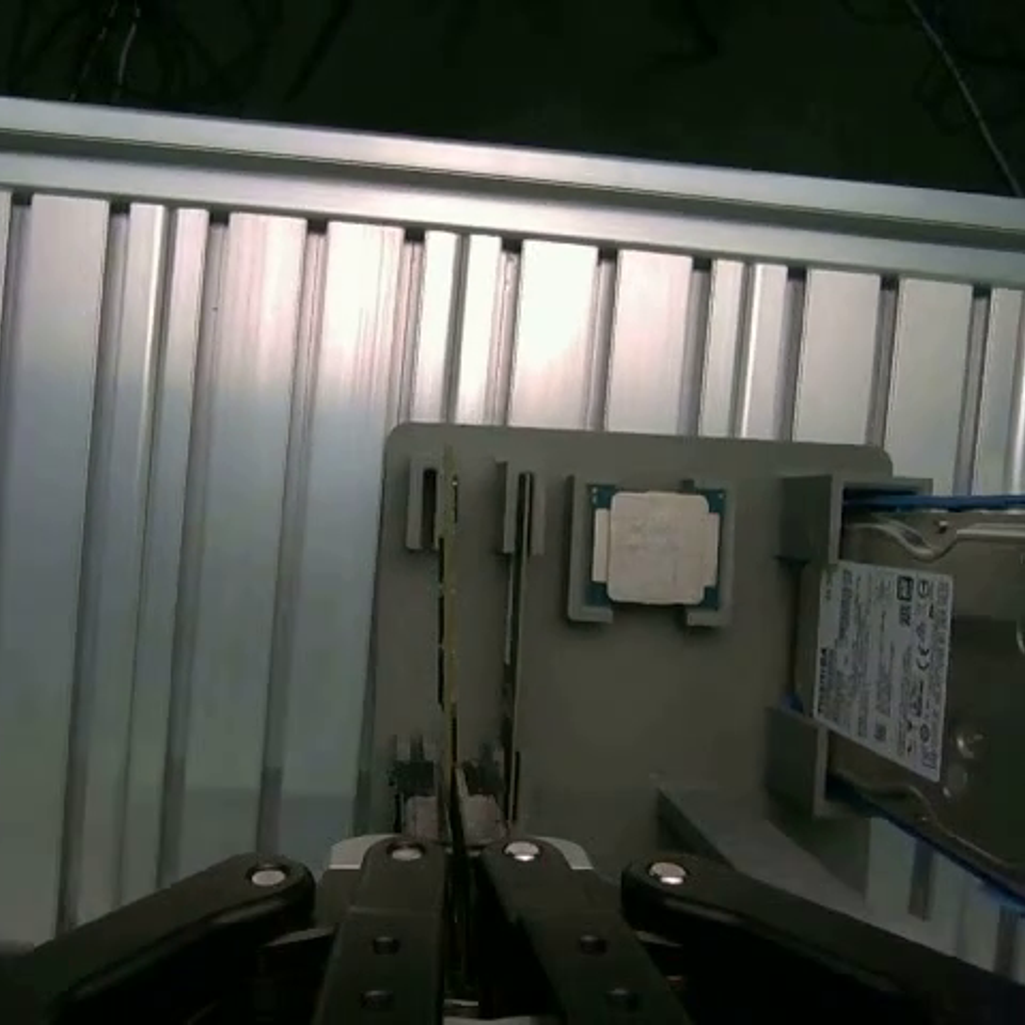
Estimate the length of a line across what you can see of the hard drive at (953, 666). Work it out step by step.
True span ≈ 9.8 cm
Endpoints: (953, 513), (953, 857)
Apparent span = 857 - 513 = 344 px
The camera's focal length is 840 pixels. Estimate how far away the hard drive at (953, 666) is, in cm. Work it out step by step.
Distance = focal length · true span / apparent span = 840 · 9.8 / 344 = 23.9 cm
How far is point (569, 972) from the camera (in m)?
0.08
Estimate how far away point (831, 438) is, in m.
0.34
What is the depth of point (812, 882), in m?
0.25
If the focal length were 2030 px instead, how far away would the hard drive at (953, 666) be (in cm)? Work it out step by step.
Distance = focal length · true span / apparent span = 2030 · 9.8 / 344 = 57.8 cm
